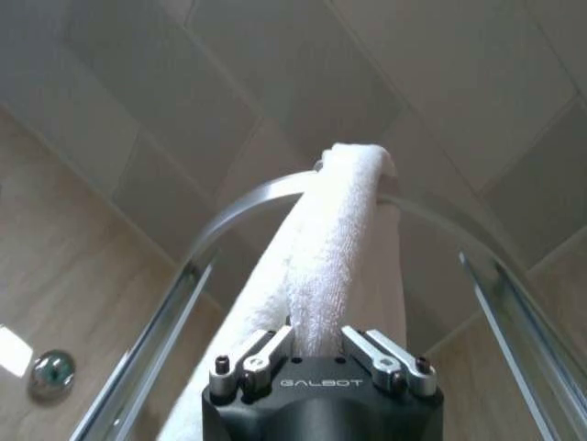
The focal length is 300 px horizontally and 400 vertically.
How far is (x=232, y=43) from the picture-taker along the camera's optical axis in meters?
0.851

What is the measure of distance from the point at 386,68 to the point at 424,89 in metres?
0.114

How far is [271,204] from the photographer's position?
0.551m

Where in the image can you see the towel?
(330, 256)

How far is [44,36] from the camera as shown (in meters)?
0.923

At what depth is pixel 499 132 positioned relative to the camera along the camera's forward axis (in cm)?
82.9

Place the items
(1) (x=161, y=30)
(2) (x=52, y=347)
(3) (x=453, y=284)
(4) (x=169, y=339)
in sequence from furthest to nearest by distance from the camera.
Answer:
(3) (x=453, y=284), (1) (x=161, y=30), (2) (x=52, y=347), (4) (x=169, y=339)

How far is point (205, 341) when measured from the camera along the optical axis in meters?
1.079

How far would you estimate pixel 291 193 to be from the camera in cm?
55.9

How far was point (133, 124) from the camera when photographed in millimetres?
976

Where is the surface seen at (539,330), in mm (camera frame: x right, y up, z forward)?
(380, -124, 456)

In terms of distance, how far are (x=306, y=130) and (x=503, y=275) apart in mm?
574

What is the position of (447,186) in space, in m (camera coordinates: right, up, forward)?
(0.461, 0.084, 0.899)

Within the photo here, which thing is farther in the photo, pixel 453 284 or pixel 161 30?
pixel 453 284

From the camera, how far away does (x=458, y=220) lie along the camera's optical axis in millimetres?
547

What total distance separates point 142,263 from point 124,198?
188 millimetres

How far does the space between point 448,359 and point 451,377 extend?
55 mm

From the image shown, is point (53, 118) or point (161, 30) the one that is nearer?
point (161, 30)
